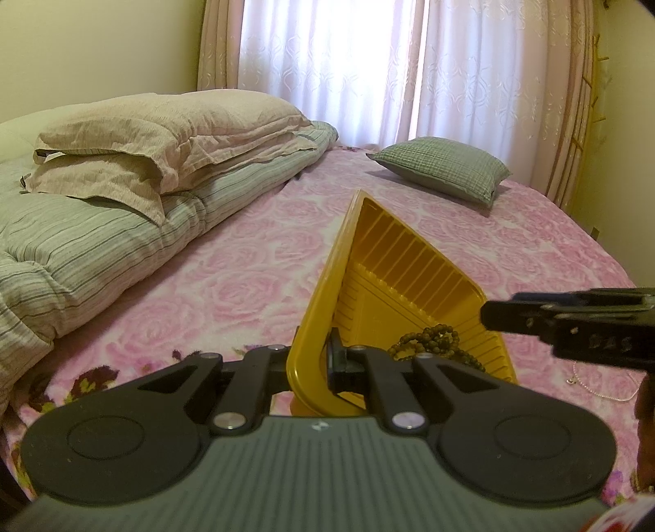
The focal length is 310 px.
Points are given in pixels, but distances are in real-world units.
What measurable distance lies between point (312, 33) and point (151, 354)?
201.3 cm

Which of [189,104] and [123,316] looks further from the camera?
[189,104]

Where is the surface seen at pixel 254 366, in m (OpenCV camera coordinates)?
(-0.019, 0.032, 0.086)

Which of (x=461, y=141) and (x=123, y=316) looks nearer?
(x=123, y=316)

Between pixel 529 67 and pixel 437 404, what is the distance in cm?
217.5

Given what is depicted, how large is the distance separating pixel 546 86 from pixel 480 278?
1853mm

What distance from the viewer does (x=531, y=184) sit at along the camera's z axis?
1632mm

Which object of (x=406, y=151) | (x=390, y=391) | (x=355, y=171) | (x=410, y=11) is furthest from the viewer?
(x=410, y=11)

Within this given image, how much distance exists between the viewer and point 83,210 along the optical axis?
1.037ft

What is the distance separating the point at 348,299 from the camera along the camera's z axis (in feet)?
0.92

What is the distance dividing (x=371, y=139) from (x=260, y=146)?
133.1cm

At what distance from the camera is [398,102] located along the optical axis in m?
1.65

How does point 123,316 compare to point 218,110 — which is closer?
point 123,316

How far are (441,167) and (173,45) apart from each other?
189.0 cm

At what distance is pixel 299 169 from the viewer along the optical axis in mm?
870

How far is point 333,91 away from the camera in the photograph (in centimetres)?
173.1

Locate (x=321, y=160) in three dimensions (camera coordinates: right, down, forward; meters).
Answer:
(0.008, -0.369, 1.106)

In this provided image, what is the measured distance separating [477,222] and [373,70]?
4.559 feet

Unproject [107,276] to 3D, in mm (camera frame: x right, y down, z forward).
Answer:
(-228, 19, 271)

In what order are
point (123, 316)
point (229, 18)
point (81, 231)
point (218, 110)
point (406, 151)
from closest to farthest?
point (81, 231) < point (123, 316) < point (218, 110) < point (406, 151) < point (229, 18)

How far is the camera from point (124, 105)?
14.80 inches

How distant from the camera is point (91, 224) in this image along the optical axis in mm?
283

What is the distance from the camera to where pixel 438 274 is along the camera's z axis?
343 millimetres
